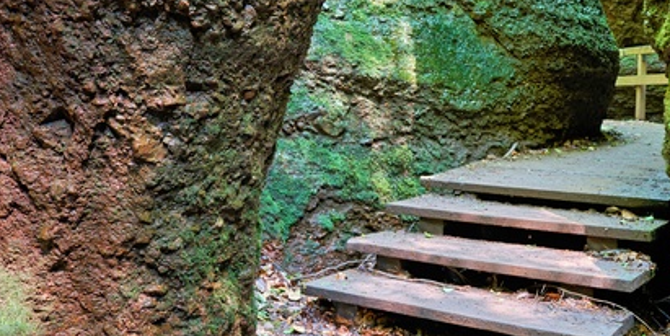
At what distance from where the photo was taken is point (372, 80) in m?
5.36

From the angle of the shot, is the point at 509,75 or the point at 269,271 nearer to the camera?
the point at 269,271

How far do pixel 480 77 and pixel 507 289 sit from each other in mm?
2279

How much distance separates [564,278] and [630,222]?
71cm

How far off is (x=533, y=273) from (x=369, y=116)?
1.95 meters

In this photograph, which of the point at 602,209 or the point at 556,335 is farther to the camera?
the point at 602,209

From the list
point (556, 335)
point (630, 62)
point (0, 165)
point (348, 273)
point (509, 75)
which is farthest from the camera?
point (630, 62)

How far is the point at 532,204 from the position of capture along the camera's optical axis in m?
4.93

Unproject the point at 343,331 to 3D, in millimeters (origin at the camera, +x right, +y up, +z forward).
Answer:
(53, -949, 4088)

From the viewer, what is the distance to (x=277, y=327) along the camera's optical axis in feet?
13.3

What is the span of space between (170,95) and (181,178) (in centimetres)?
24

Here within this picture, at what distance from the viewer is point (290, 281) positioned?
4.70 meters

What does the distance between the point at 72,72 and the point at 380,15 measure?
3.99 metres

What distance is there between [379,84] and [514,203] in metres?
1.39

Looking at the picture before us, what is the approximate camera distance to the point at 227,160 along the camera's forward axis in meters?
2.11

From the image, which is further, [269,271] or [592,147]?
[592,147]

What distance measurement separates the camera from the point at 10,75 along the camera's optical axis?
1.88 metres

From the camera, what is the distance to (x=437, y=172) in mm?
5634

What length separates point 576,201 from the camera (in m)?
4.63

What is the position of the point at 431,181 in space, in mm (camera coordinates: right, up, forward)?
(749, -106, 5335)

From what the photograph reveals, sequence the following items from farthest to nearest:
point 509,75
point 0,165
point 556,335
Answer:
point 509,75, point 556,335, point 0,165

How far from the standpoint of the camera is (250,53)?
2.07m

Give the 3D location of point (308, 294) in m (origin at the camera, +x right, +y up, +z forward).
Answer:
(-0.15, -0.76, 4.27)
